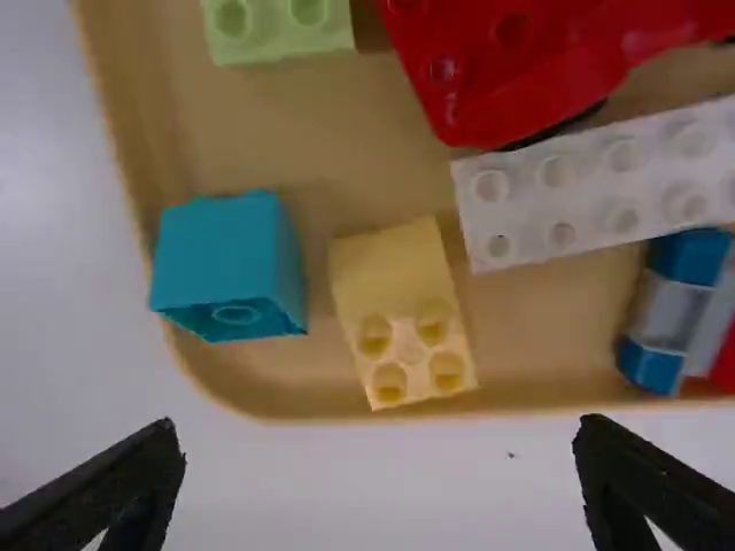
**Question:** How far does the pale yellow block near column 408, row 311 extend at its longest?
1: 84 millimeters 2: 19 millimeters 3: 51 millimeters 4: 31 millimeters
**Answer:** 3: 51 millimeters

**Question:** Guess how far the white plate is from the lens.
1: 109 millimeters 2: 234 millimeters
**Answer:** 1: 109 millimeters

**Question:** How much distance separates the camera from the teal block near column 224, row 256?
1: 115 millimeters 2: 242 millimeters
**Answer:** 1: 115 millimeters

**Question:** Need the farther of the pale yellow block near column 408, row 311 and the light green block near column 277, row 23 from the camera.
1: the pale yellow block 2: the light green block
**Answer:** 1: the pale yellow block

